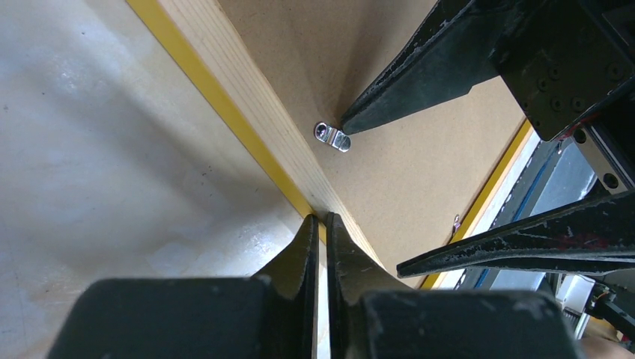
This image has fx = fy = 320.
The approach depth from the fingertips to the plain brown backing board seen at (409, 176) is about 2.1 inches.
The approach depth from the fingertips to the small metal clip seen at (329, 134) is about 1.1 inches.
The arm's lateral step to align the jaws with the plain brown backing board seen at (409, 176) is 2.2 inches to the right.
